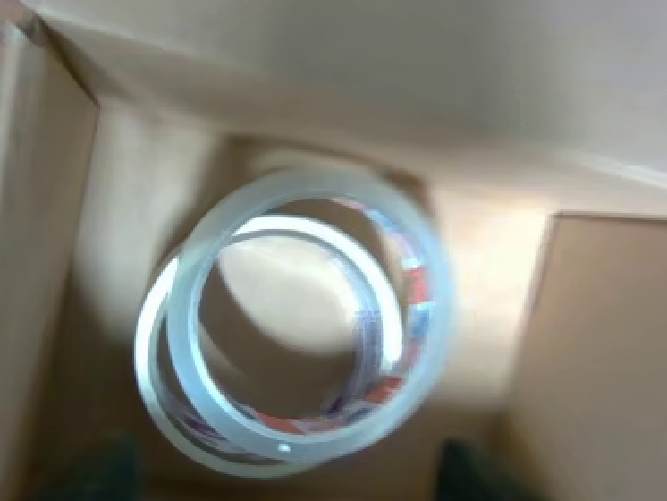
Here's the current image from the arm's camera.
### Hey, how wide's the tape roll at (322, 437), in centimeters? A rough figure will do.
Approximately 10cm.

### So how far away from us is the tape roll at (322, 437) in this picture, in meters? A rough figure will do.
I'd say 0.19m.

